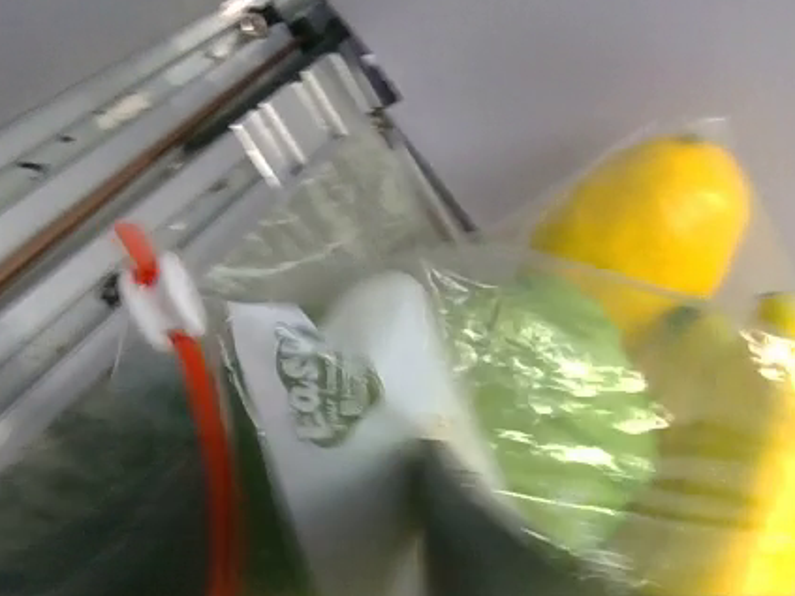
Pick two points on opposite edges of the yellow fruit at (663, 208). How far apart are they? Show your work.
Physical size ≈ 5.6 cm
Opposite edges: (580, 182), (743, 233)
Size in pixels = √((743 − 580)² + (233 − 182)²) = 171 px
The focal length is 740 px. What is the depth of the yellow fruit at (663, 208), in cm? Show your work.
Distance from the camera = focal length × physical size ÷ size in pixels = 740 × 5.6 ÷ 171 = 24.2 cm
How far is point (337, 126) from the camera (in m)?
0.27
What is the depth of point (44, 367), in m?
0.18
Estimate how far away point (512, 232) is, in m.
0.31
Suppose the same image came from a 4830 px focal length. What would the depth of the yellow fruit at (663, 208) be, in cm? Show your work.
Distance from the camera = focal length × physical size ÷ size in pixels = 4830 × 5.6 ÷ 171 = 158.2 cm
